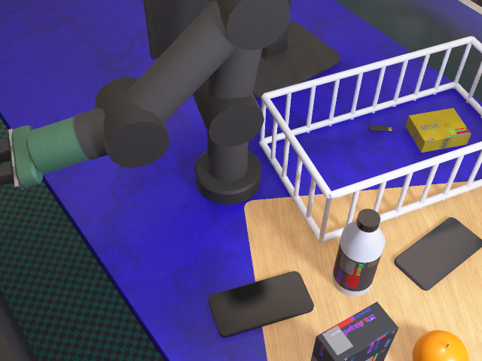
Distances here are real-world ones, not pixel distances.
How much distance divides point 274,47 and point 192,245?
1.595 ft

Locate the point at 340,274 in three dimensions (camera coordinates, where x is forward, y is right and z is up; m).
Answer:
(0.881, 0.144, -0.137)

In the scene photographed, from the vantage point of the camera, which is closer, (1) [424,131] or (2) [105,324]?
(1) [424,131]

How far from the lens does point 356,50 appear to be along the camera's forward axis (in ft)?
4.212

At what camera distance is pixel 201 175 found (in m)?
1.009

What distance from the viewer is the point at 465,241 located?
37.77 inches

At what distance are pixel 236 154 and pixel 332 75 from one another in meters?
0.232

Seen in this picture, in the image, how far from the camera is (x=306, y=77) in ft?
3.976

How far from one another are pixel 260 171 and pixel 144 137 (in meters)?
0.272

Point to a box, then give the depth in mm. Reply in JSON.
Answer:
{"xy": [437, 130], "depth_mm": 1090}

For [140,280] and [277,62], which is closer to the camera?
[140,280]

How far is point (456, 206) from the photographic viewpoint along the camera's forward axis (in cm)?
101.5

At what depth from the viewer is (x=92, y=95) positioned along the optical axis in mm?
1186

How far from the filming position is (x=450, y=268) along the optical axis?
0.927m

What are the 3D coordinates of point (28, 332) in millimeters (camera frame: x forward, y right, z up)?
(1852, -647, -465)

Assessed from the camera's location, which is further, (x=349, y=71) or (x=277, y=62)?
(x=277, y=62)

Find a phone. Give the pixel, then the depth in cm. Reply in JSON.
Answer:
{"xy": [260, 304], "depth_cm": 88.4}

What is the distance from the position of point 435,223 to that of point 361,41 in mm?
487

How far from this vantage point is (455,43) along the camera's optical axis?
43.49 inches
